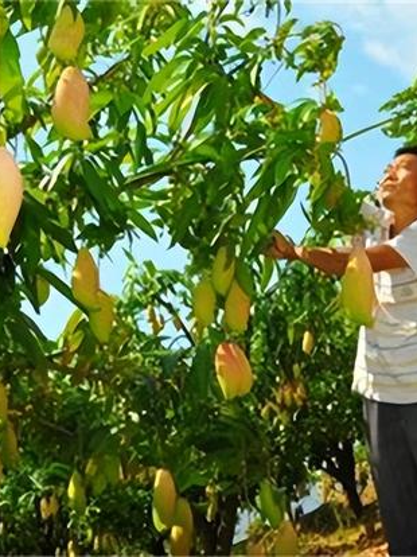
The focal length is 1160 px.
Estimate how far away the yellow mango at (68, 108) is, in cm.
142.5
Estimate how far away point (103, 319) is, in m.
2.035
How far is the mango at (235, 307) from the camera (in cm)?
187.8
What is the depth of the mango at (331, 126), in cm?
179.0
